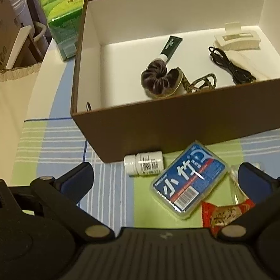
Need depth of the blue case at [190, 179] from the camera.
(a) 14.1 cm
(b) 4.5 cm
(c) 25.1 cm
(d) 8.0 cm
c

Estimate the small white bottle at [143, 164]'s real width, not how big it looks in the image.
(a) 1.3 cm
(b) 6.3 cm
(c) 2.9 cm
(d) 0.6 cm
c

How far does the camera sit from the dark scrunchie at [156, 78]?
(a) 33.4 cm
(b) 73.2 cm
a

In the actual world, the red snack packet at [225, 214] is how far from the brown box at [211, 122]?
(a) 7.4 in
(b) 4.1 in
b

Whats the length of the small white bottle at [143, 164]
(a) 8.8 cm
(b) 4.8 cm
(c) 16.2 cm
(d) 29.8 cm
b

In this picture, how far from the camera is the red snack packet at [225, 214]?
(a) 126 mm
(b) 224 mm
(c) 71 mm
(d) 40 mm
b

